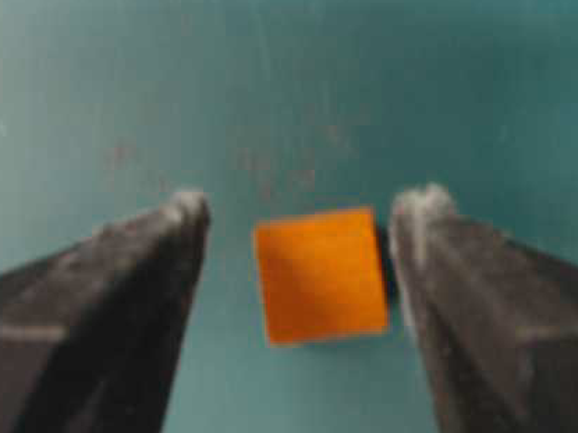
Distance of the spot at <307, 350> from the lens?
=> roughly 198 mm
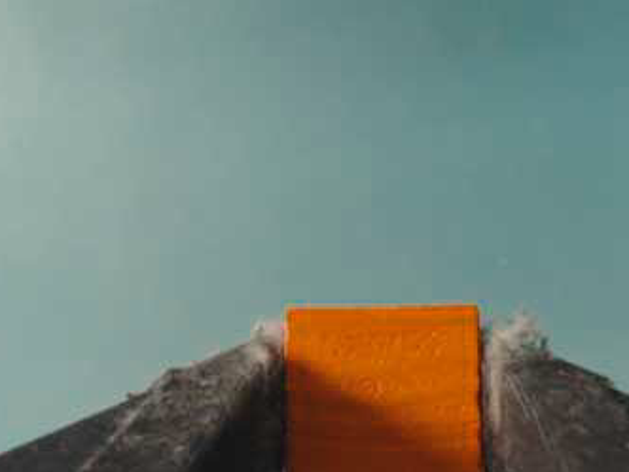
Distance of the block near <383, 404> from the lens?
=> roughly 153 mm
